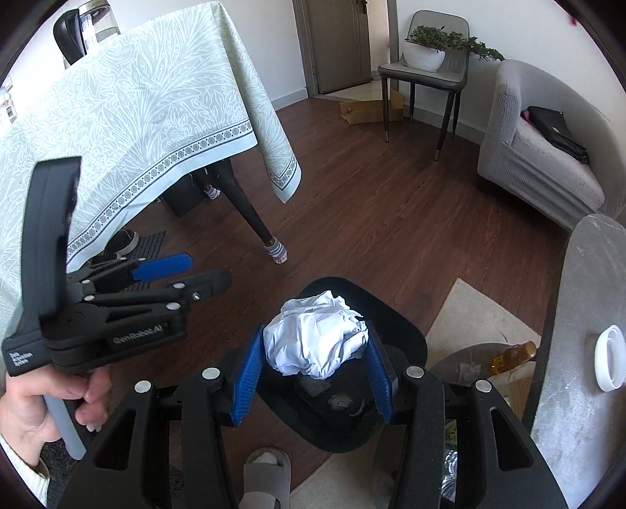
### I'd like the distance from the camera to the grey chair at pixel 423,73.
74.8 centimeters

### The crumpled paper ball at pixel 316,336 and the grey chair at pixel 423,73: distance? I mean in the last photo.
121.5 centimeters

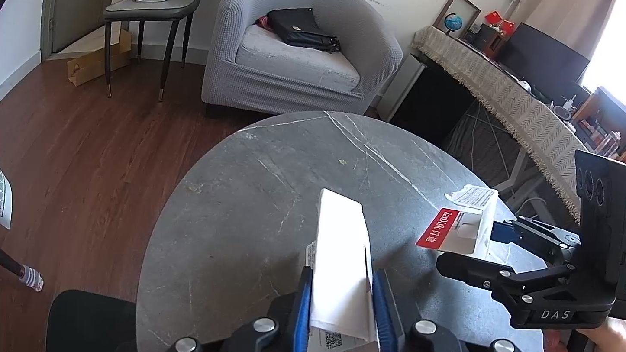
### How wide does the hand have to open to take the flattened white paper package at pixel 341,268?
2.4 centimeters

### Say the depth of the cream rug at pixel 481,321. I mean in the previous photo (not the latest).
55.8 centimeters

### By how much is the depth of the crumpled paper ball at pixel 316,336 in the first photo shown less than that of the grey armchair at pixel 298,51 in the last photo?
77.7 centimeters

